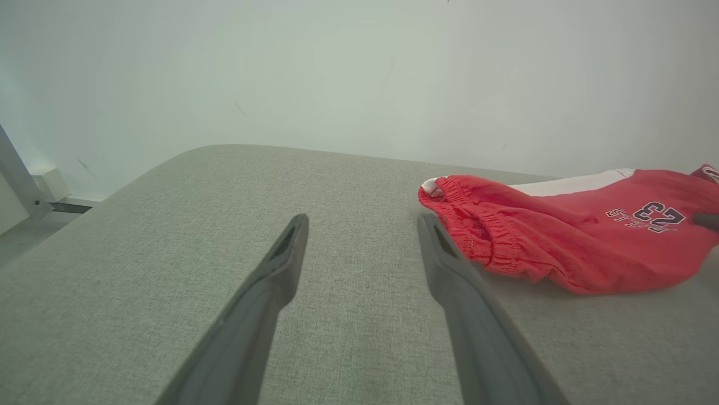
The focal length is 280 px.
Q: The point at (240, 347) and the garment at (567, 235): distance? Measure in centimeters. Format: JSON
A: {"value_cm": 26.4}
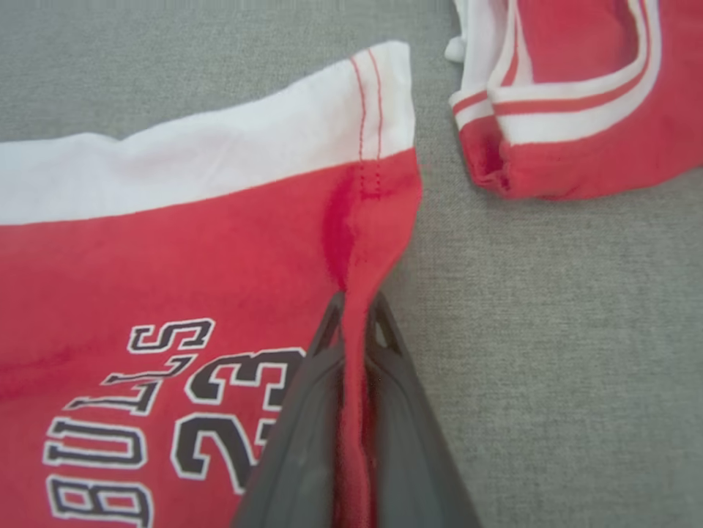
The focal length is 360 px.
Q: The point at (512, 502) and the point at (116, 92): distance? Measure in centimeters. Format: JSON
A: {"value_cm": 23.4}
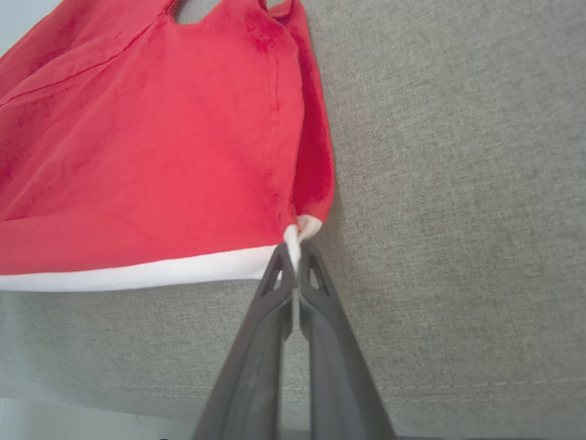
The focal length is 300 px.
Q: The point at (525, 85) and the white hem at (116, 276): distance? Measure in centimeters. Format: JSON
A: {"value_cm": 21.2}
